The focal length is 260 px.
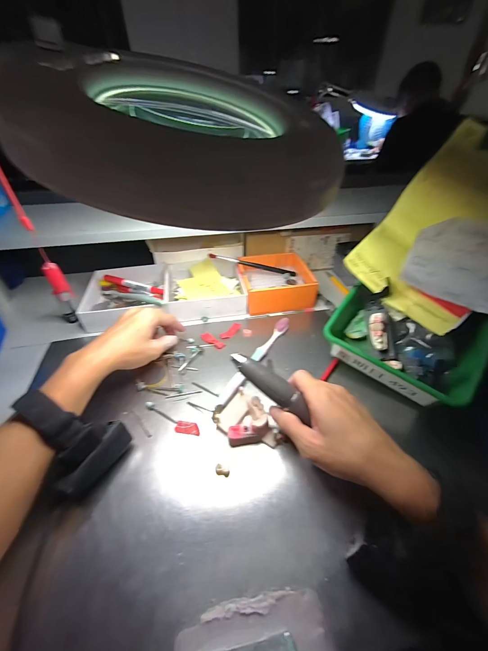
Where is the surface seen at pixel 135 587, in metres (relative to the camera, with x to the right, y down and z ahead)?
(-0.084, 0.203, 0.205)

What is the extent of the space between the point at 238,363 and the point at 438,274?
0.859 feet

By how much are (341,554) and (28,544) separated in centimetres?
25.1

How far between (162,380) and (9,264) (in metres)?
0.407

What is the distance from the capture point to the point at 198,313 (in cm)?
43.5

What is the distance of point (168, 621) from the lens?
19.2 cm

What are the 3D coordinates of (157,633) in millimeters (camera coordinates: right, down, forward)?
(-62, 219, 188)

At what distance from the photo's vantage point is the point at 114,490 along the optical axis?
0.254 metres

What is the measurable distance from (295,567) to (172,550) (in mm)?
102

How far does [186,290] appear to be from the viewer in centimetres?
46.8

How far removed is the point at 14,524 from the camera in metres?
0.213

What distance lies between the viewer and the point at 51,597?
0.194 metres

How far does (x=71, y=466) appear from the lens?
0.229 meters

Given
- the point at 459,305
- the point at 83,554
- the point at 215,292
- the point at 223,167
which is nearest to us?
the point at 223,167

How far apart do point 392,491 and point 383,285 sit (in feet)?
0.763

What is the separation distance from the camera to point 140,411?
12.27 inches

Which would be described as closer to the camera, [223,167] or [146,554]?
[223,167]

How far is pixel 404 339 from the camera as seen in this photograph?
332 mm

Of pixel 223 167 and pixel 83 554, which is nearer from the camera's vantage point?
pixel 223 167

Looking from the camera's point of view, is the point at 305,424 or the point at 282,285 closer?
the point at 305,424

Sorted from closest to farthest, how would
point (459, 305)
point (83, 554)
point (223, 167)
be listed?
1. point (223, 167)
2. point (83, 554)
3. point (459, 305)

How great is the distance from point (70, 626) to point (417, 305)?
434mm

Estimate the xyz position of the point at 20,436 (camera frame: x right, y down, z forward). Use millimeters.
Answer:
(-188, 94, 222)
